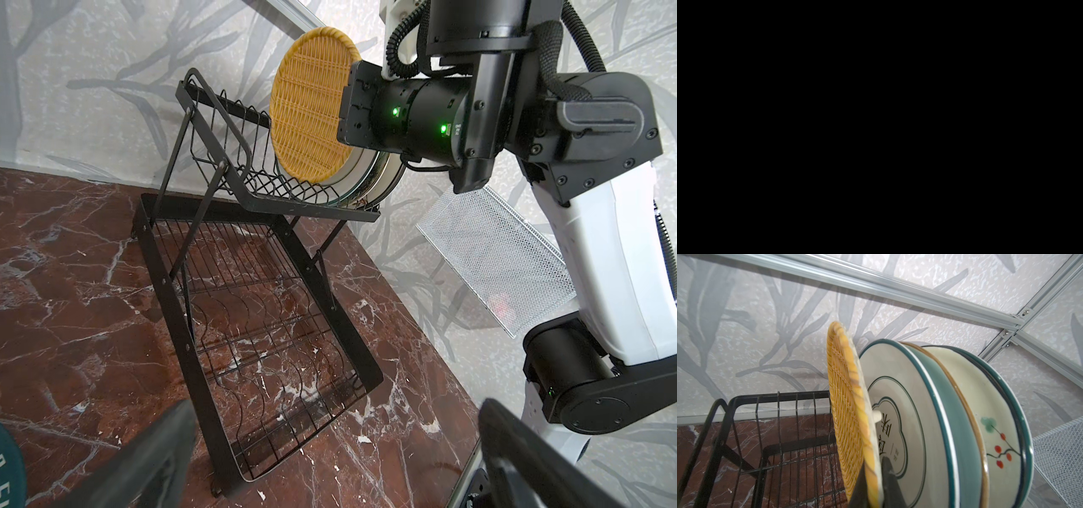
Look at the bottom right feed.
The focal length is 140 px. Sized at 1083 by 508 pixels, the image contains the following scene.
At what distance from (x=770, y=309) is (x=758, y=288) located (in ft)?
0.110

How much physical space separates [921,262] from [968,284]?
0.461 feet

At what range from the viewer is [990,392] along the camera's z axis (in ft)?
0.392

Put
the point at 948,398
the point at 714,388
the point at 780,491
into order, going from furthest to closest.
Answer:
the point at 714,388 → the point at 780,491 → the point at 948,398

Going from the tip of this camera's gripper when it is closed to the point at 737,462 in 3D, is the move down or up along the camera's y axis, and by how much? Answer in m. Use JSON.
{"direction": "down", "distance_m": 0.056}

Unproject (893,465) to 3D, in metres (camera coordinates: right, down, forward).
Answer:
(0.019, 0.082, 0.150)

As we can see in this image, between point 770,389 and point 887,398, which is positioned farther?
point 770,389

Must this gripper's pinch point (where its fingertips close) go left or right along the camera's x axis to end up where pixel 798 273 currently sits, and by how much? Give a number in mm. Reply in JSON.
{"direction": "left", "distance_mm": 115}

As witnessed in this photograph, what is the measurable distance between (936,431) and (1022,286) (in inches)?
20.66

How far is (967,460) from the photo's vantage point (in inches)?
3.09

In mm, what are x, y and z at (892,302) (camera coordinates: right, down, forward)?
(38, -166, 321)

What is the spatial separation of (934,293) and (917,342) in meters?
0.144

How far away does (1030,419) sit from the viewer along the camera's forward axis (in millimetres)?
436

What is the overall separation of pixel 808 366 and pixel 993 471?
1.310 feet

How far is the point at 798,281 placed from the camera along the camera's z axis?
0.251 metres

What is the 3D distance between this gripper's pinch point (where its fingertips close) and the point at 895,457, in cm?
6.1

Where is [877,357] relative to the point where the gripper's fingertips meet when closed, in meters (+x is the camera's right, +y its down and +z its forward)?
(0.002, -0.076, 0.060)

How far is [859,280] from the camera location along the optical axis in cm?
24.4

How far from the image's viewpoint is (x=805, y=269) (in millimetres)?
211

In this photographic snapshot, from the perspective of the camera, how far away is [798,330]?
31.1cm

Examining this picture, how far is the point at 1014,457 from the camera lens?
10.7 cm

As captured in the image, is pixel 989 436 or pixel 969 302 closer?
pixel 989 436

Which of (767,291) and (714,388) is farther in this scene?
(714,388)

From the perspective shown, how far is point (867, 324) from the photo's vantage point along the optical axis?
344 millimetres

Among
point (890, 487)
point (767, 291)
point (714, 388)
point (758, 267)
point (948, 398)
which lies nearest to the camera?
point (890, 487)

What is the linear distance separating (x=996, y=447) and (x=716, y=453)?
0.926 ft

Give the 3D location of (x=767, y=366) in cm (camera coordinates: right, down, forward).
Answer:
(-26.7, -3.4, 35.1)
